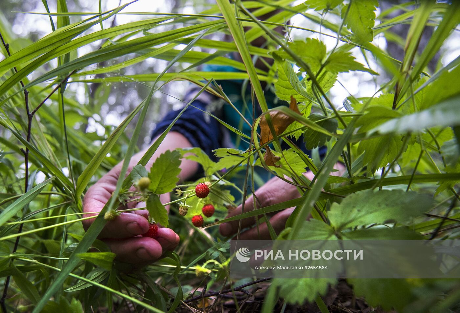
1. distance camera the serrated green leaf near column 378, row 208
216 millimeters
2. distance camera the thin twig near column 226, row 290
314 millimeters
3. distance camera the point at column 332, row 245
221 millimeters
